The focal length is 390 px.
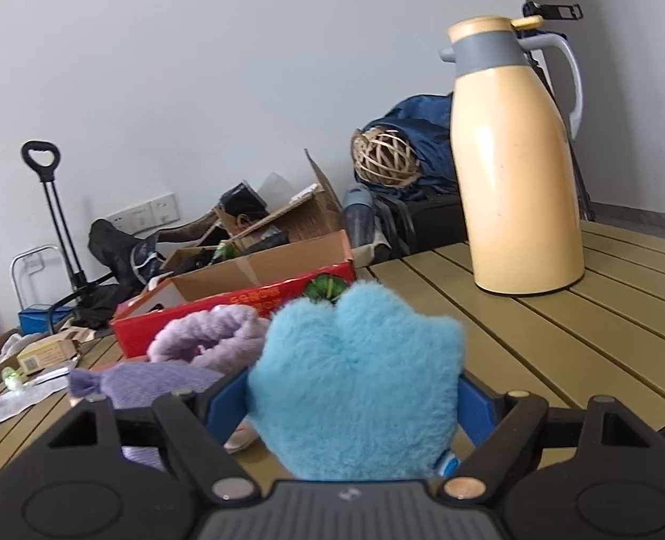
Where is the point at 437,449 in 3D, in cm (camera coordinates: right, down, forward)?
(3.4, 5.9, 11.8)

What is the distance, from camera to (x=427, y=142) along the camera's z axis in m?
1.012

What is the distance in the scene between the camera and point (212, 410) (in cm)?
10.1

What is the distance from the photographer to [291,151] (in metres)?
1.199

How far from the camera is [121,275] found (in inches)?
42.98

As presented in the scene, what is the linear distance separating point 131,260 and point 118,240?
9.4cm

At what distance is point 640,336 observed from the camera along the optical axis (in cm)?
25.3

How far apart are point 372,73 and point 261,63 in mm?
358

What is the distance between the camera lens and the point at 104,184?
3.813 feet

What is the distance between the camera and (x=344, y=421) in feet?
0.390

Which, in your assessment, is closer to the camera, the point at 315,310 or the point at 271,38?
the point at 315,310

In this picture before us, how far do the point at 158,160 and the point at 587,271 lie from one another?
1218 millimetres

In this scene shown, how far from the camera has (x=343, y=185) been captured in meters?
1.229

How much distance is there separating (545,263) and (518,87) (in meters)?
0.192

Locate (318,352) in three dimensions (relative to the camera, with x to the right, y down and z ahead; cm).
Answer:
(-0.5, 2.7, 12.7)

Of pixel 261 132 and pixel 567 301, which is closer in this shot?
pixel 567 301

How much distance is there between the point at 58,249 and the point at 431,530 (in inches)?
59.74

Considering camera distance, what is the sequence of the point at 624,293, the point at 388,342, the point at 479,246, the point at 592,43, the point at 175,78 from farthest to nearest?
the point at 592,43 > the point at 175,78 > the point at 479,246 > the point at 624,293 > the point at 388,342

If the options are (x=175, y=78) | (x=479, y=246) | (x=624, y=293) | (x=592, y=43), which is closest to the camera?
(x=624, y=293)

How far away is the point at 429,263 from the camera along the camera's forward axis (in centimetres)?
61.3

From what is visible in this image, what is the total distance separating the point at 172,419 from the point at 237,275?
0.622 metres

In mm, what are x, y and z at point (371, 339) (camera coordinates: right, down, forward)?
(13, 23, 129)
